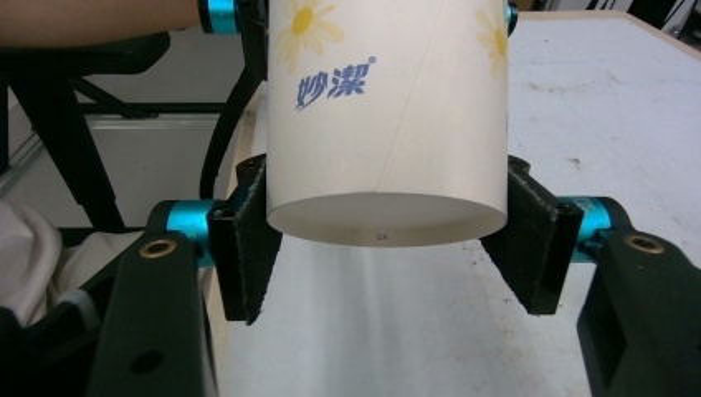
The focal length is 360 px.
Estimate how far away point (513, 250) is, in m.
0.090
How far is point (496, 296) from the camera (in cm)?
20.1
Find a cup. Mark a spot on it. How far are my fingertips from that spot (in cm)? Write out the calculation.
Where the fingertips would meet: pixel (378, 219), depth: about 11.2 cm
Cup: pixel (389, 106), depth: about 6.9 cm
Forward = object depth - fingertip depth = 6.9 - 11.2 = -4.3 cm
Right of the fingertips: about -0.1 cm
Down from the fingertips: about -2.4 cm
Distance = sqrt(forward^2 + right^2 + down^2) = sqrt((-4.3)^2 + (-0.1)^2 + (-2.4)^2) = 4.9 cm
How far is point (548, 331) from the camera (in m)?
0.187
